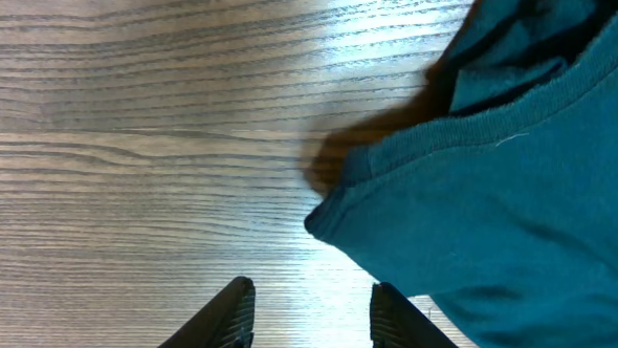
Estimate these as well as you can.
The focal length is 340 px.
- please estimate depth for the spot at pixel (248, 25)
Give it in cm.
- 14.6 cm
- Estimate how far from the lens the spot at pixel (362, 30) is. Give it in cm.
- 14.8 cm
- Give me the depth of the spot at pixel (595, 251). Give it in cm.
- 18.0 cm
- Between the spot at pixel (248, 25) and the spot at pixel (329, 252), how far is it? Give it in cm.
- 12.8 cm
